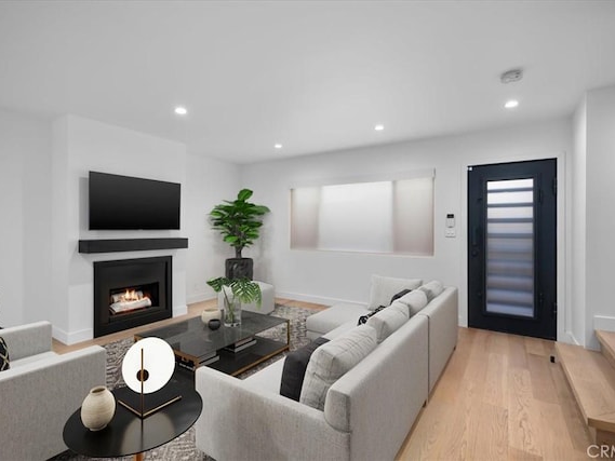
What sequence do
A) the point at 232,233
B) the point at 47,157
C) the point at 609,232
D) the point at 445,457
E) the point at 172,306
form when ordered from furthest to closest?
the point at 232,233
the point at 172,306
the point at 47,157
the point at 609,232
the point at 445,457

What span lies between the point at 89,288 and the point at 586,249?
523cm

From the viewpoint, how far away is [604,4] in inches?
74.4

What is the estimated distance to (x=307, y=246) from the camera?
583cm

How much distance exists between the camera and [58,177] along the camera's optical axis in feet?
12.4

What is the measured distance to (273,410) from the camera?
4.77 ft

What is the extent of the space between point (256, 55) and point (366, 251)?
3484mm

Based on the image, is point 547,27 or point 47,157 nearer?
point 547,27

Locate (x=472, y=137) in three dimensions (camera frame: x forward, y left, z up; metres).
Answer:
(4.28, -2.17, 1.22)

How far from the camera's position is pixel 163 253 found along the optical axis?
181 inches

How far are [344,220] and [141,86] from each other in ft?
11.4

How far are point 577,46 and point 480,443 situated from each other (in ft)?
9.08

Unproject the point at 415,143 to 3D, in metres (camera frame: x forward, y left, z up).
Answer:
(4.72, -1.57, 1.27)

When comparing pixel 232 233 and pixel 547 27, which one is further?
pixel 232 233

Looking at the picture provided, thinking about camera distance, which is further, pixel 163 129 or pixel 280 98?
pixel 163 129

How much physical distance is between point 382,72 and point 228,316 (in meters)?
2.63

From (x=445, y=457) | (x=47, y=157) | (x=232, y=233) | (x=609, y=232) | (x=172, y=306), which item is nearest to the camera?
(x=445, y=457)

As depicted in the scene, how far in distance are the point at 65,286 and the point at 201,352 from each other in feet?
7.36

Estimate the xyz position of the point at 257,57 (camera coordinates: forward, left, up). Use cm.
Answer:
(246, 38, 131)

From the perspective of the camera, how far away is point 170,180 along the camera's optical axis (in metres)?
4.70

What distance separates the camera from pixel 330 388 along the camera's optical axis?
136cm

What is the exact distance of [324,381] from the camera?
4.81 feet

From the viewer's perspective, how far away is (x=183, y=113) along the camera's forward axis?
3.64 m
